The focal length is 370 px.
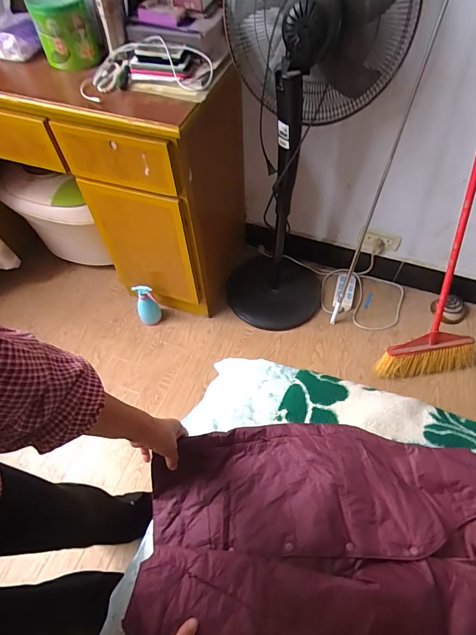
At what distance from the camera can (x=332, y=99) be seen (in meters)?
1.020

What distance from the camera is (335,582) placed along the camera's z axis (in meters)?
0.472

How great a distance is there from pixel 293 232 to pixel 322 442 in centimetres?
110.9

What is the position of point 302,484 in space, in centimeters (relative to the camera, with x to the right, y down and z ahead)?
(11.1, 28.6, 60.0)

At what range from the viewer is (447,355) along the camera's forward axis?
1.288m

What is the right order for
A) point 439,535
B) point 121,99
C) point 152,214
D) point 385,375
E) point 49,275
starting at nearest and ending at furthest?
point 439,535, point 121,99, point 152,214, point 385,375, point 49,275

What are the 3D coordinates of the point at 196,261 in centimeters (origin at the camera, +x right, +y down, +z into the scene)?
(-13.2, -17.4, 125.0)

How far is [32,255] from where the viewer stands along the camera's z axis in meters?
1.604

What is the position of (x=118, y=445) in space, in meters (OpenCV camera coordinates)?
(-0.391, 0.427, 1.200)

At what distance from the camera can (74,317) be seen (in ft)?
5.189

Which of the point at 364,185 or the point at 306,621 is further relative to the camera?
the point at 364,185

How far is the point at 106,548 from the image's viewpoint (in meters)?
1.056

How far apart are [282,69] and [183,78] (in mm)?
247

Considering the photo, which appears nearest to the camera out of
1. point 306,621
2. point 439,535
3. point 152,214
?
point 306,621

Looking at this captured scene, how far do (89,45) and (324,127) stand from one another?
656mm

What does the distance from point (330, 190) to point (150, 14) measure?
0.727 metres

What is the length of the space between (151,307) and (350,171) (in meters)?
0.899

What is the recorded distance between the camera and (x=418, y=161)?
1.198m

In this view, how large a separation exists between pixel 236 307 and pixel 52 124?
0.821m

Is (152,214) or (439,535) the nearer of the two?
(439,535)

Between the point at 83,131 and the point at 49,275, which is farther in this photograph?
the point at 49,275

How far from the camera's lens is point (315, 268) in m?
1.675

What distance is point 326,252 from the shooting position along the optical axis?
63.58 inches
